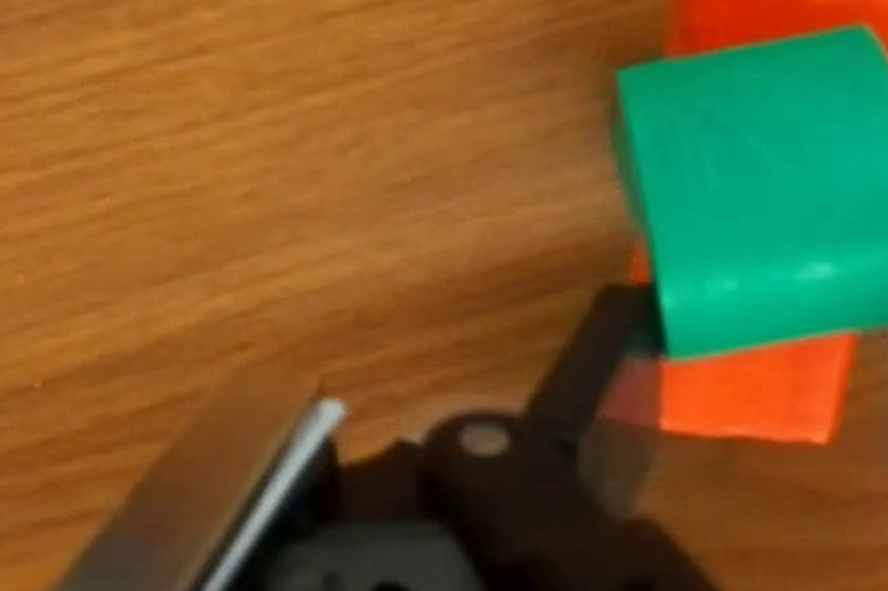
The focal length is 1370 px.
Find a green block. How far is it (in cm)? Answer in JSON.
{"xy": [778, 187], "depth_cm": 15.0}
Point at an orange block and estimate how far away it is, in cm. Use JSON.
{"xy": [758, 394], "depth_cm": 18.4}
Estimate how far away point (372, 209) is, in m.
0.228
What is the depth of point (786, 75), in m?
0.153
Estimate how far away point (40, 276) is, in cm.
23.1
